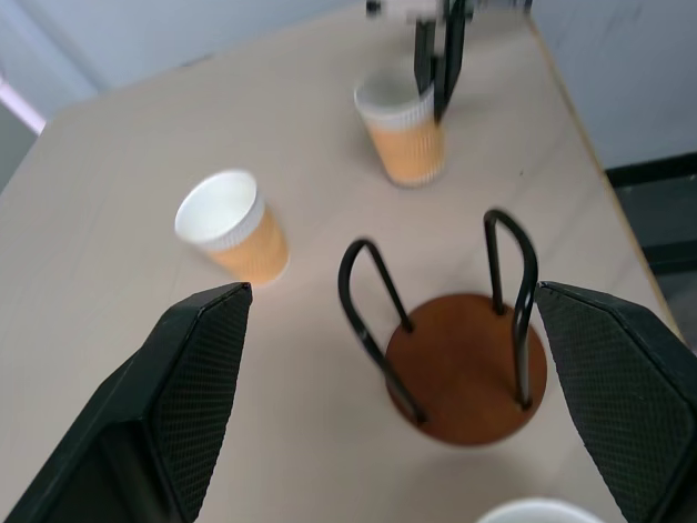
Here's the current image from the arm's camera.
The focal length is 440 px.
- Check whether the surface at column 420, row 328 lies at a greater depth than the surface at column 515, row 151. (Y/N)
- N
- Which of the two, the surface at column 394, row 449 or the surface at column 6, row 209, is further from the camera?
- the surface at column 6, row 209
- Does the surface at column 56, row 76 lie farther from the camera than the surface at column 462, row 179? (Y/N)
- Y
